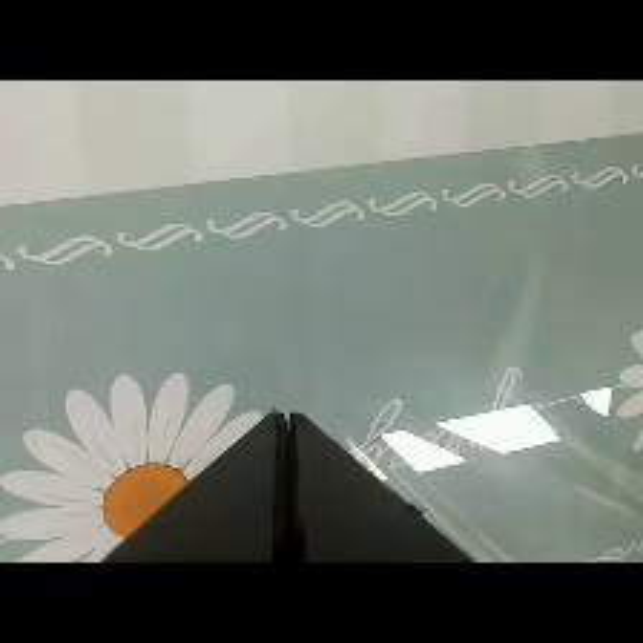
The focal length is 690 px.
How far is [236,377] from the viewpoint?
11.59 inches

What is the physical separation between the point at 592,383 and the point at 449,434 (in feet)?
0.289

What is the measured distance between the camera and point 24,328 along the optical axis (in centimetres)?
25.9

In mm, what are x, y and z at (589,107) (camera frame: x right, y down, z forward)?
(133, -103, 315)

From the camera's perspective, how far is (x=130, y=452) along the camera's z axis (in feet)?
0.943

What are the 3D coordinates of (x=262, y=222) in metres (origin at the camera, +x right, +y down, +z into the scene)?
(-0.015, -0.045, 0.278)

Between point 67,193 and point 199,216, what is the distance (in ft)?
0.162

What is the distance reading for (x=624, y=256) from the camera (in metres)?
0.349

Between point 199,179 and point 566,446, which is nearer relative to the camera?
point 199,179

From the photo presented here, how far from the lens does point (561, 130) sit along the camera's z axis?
12.36 inches

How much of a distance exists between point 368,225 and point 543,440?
161 mm

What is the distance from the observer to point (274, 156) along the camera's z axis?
0.272 m

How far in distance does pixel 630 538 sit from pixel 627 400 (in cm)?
9.4

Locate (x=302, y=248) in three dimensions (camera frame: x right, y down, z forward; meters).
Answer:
(0.001, -0.035, 0.288)

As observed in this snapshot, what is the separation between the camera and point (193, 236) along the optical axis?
27.1 cm

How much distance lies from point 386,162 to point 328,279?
0.055 m

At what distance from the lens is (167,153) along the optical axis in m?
0.258

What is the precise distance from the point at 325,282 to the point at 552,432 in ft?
0.528

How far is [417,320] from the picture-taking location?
31.7 cm

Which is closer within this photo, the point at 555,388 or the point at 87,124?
the point at 87,124
